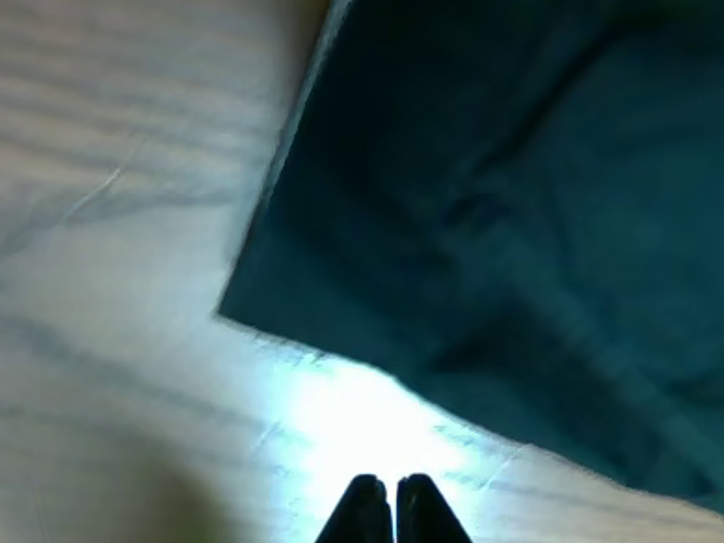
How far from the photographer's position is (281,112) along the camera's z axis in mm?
150

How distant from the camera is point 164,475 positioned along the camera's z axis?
0.627 feet

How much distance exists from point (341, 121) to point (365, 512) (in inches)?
3.88

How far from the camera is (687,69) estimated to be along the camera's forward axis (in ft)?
0.477

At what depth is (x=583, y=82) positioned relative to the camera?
14.5 centimetres

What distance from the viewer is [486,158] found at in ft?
0.500

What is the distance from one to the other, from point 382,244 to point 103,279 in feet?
0.250

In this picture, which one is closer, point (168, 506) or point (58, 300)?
point (58, 300)

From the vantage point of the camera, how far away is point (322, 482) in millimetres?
193

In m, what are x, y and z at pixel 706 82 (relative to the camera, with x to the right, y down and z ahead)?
(0.086, -0.047, 0.147)

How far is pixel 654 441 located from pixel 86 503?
182 millimetres

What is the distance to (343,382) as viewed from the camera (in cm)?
17.9

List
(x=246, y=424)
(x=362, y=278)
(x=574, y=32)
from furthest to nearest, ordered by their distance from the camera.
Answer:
1. (x=246, y=424)
2. (x=362, y=278)
3. (x=574, y=32)

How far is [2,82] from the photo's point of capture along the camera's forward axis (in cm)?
14.8

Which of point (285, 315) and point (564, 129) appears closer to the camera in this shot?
point (564, 129)

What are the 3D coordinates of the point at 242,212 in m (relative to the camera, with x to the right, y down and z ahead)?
(-0.031, -0.015, 0.160)

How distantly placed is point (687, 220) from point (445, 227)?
66 mm

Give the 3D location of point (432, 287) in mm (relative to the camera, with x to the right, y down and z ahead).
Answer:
(19, 4, 164)

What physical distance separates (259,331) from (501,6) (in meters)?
0.104

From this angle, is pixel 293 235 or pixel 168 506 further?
pixel 168 506

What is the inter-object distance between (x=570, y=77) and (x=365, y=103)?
5.0 cm

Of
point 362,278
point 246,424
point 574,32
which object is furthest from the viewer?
point 246,424

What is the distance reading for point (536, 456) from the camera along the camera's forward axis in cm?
18.9
